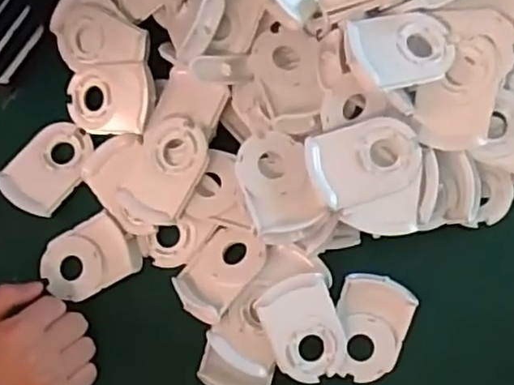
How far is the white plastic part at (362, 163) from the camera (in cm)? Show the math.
Edge pixels: (310, 178), (419, 144)
True size ≈ 8.3 cm
Apparent size = sqrt((419 - 310)^2 + (178 - 144)^2) = 114 px
Focal length ≈ 640 px
Depth = focal length * true size / apparent size = 640 * 8.3 / 114 = 46.6 cm
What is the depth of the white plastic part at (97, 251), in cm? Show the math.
Edge pixels: (48, 288), (135, 239)
True size ≈ 8.5 cm
Apparent size = sqrt((135 - 48)^2 + (288 - 239)^2) = 100 px
Depth = focal length * true size / apparent size = 640 * 8.5 / 100 = 54.4 cm
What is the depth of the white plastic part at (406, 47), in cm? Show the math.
Edge pixels: (345, 51), (455, 51)
True size ≈ 8.0 cm
Apparent size = 455 - 345 = 110 px
Depth = focal length * true size / apparent size = 640 * 8.0 / 110 = 46.5 cm
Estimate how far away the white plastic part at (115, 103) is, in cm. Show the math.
Edge pixels: (67, 93), (154, 93)
True size ≈ 7.4 cm
Apparent size = 154 - 67 = 87 px
Depth = focal length * true size / apparent size = 640 * 7.4 / 87 = 54.4 cm
